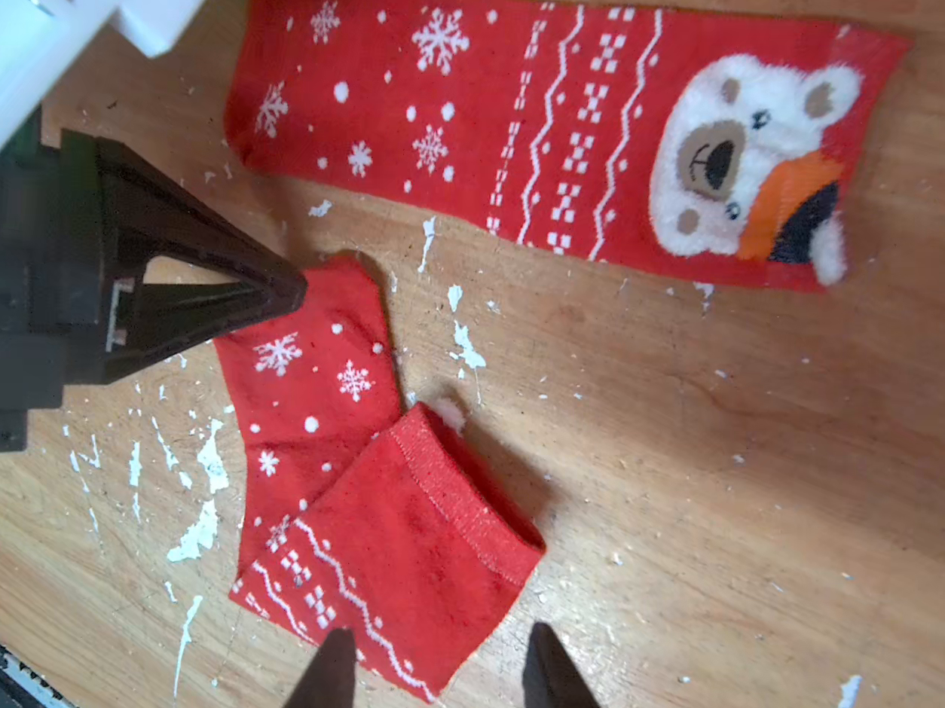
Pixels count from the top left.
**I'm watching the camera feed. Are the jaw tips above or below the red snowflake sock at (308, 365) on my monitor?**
In the photo, the jaw tips are below the red snowflake sock at (308, 365).

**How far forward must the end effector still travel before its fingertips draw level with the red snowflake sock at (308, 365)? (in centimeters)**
About 13.4 centimeters, forward only.

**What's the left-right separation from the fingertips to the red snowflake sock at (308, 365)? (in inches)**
Best guess: 2.3 inches to the left.

